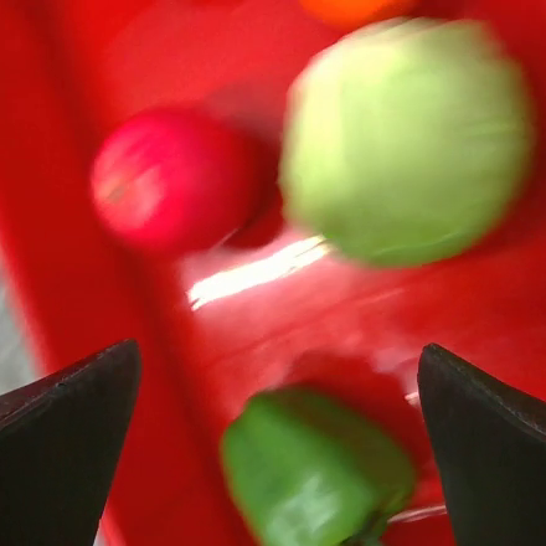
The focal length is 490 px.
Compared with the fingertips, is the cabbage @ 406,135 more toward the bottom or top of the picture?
top

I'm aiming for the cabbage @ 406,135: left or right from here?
right

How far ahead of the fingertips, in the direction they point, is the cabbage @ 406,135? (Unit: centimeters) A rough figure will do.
7

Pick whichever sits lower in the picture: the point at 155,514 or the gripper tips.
the point at 155,514

